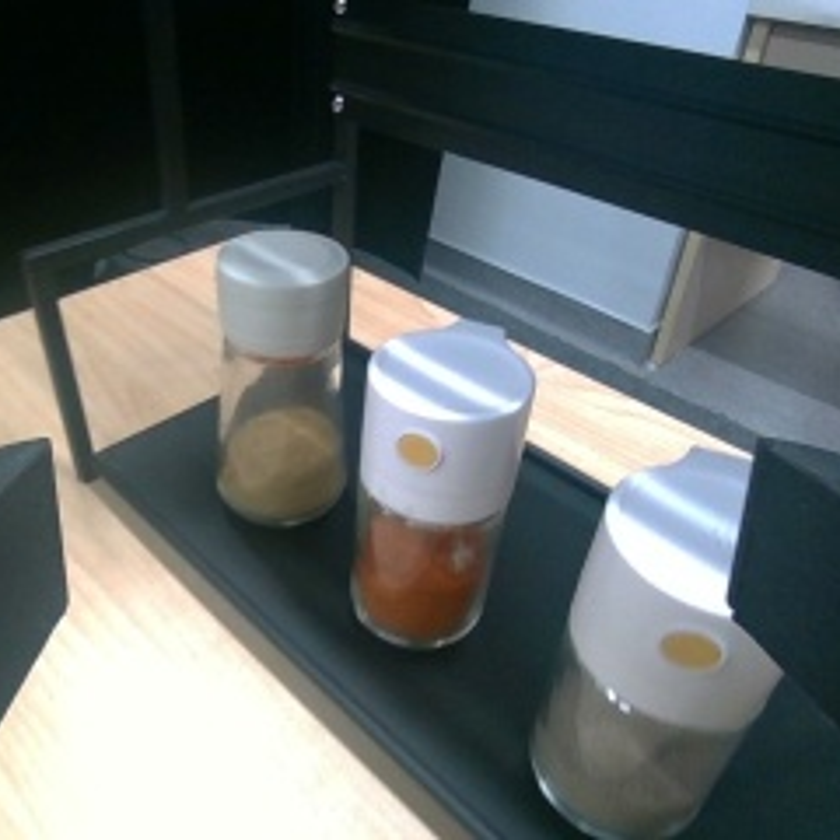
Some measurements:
- Check the length of the tan-powder jar seen at (x=281, y=372).
- About 14.6 cm
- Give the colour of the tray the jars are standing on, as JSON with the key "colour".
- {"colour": "black"}
- Is the breadth of the tan-powder jar seen at (x=281, y=372) smaller than 3.2 cm? True or false?
- False
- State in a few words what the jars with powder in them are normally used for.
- Storing and dispensing seasonings
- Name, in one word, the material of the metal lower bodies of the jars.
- Glass
